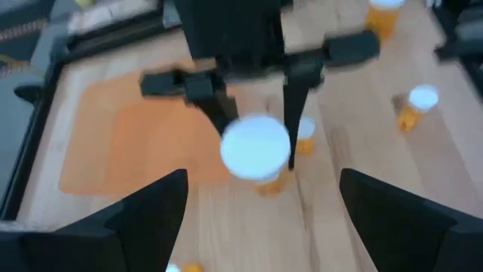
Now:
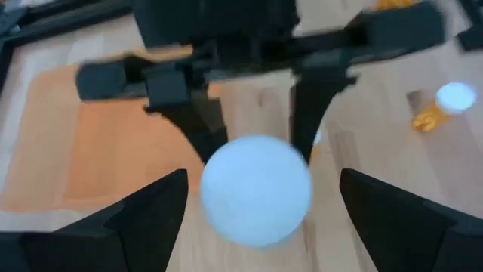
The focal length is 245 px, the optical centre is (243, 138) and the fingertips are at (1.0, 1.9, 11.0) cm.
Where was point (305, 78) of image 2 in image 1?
[288, 80]
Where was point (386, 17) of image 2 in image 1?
[341, 40]
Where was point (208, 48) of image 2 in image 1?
[225, 61]
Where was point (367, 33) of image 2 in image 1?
[329, 51]
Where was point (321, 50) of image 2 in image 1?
[303, 61]
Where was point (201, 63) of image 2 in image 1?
[221, 70]
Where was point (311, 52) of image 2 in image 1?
[296, 63]
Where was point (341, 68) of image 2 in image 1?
[316, 73]
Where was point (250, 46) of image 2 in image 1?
[252, 60]
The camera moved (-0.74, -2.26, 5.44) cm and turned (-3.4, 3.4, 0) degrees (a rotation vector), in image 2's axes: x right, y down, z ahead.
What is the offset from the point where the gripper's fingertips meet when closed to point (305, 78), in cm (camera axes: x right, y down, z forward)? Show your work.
Match in image 1: (288, 80)
Lens distortion: small
With the camera's turn undone = (288, 80) rotated by (3.4, -3.4, 0) degrees = (274, 65)
Disparity in x = 274 - 305 = -31 px
Pixels from centre = 274 - 243 = 31 px
Depth = (focal length * move right - pixels from centre * move ahead) / disparity = (245 * (-0.74) - 31 * 5.44) / (-31) = (-181.3 - 168.64) / (-31) = -349.94 / (-31) = 11.3 cm
Right of the camera = (x - centre x) * depth / focal length = (305 - 243) * 11.3 / 245 = 2.9 cm
Down from the camera = (y - centre y) * depth / focal length = (78 - 138) * 11.3 / 245 = -2.8 cm
From the fingertips = (right, down, depth) - fingertips = (2.9, -2.8, 11.3) - (1.0, 1.9, 11.0) = (1.9, -4.7, 0.3) cm
Is that point where the fingertips would close? no
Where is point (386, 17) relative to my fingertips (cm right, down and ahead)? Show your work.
Match in image 1: (341, 40)
Lens distortion: small
With the camera's turn undone = (341, 40) rotated by (3.4, -3.4, 0) degrees = (327, 25)
Disparity in x = 327 - 386 = -59 px
Pixels from centre = 327 - 243 = 84 px
Depth = (focal length * move right - pixels from centre * move ahead) / disparity = (245 * (-0.74) - 84 * 5.44) / (-59) = (-181.3 - 456.96) / (-59) = -638.26 / (-59) = 10.8 cm
Right of the camera = (x - centre x) * depth / focal length = (386 - 243) * 10.8 / 245 = 6.3 cm
Down from the camera = (y - centre y) * depth / focal length = (17 - 138) * 10.8 / 245 = -5.3 cm
From the fingertips = (right, down, depth) - fingertips = (6.3, -5.3, 10.8) - (1.0, 1.9, 11.0) = (5.3, -7.2, -0.2) cm
Is that point where the fingertips would close? no
